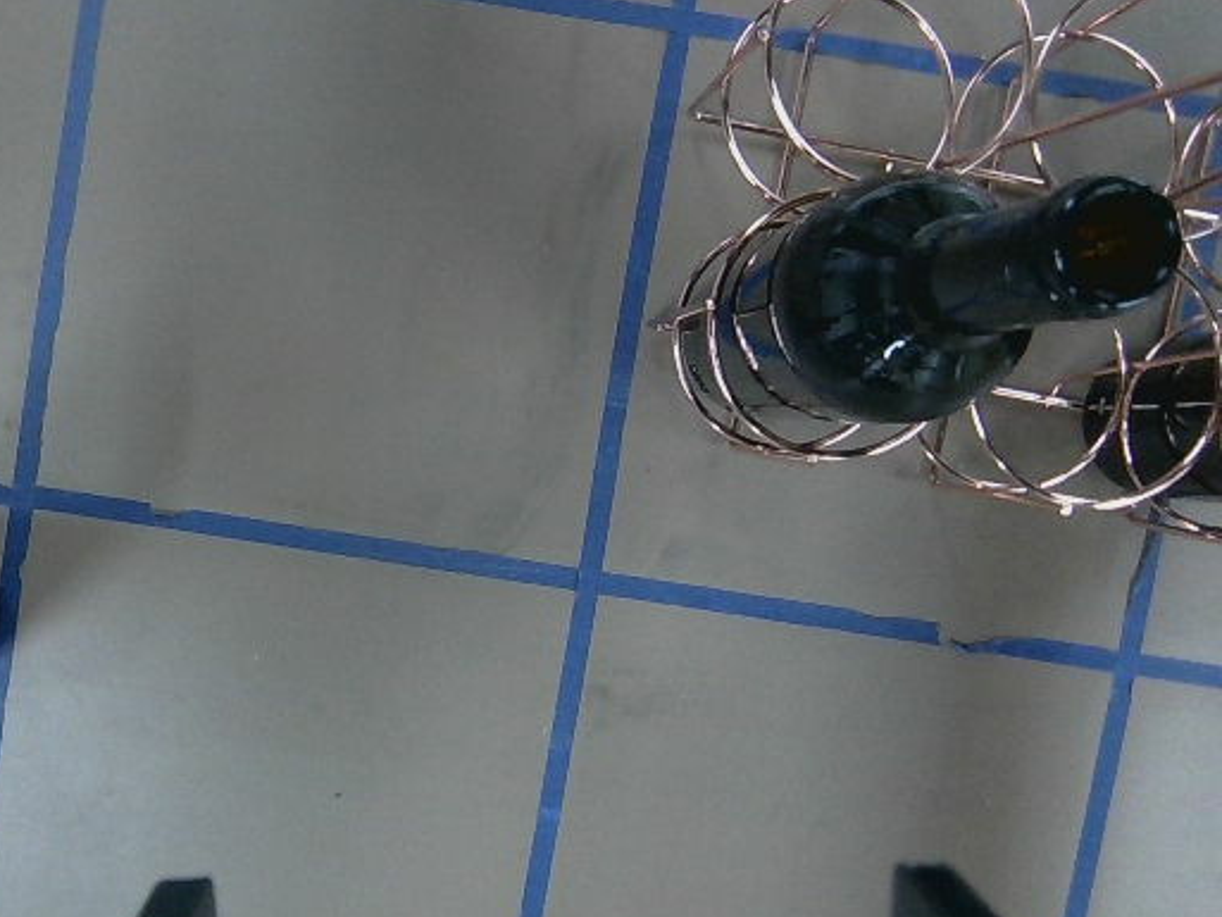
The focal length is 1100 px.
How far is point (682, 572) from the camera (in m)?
0.47
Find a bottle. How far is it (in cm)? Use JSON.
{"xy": [913, 287], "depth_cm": 28.3}
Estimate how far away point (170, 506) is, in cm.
47.1
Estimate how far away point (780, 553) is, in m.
0.47
